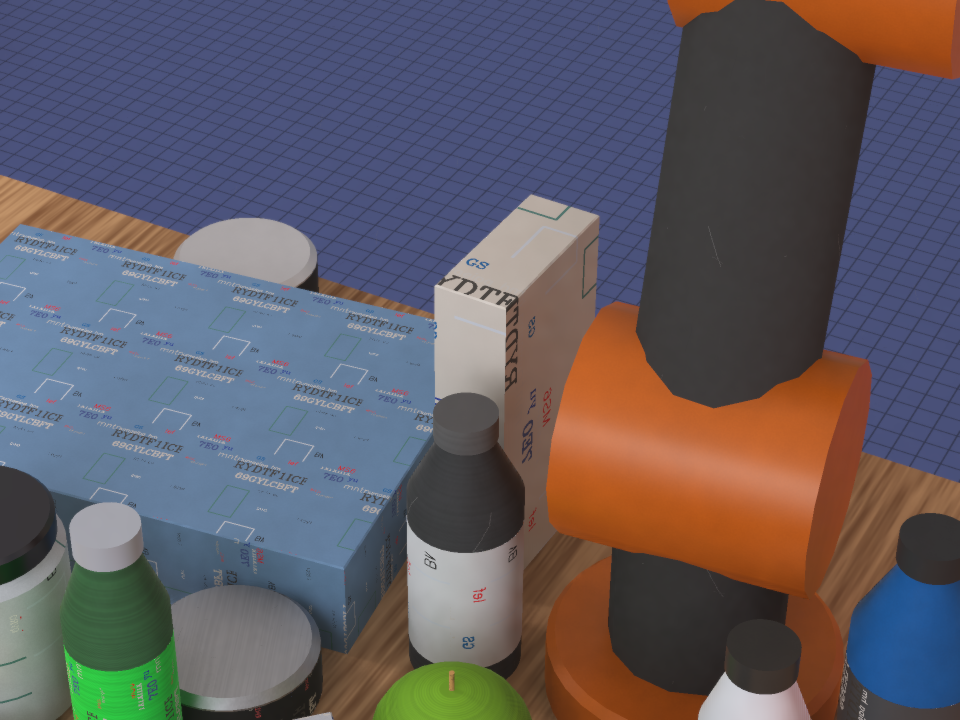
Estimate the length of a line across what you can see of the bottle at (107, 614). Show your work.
Physical size ~ 4.7 cm
Endpoints: (60, 620), (170, 607)
Apparent size = sqrt((170 - 60)**2 + (620 - 607)**2) = 111 px
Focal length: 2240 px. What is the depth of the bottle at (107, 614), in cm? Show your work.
Distance = focal length * physical size / apparent size = 2240 * 4.7 / 111 = 94.8 cm
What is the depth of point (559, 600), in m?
1.085
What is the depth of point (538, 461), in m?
1.123
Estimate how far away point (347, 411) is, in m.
1.165
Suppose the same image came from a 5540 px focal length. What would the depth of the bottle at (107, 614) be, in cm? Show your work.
Distance = focal length * physical size / apparent size = 5540 * 4.7 / 111 = 234.6 cm
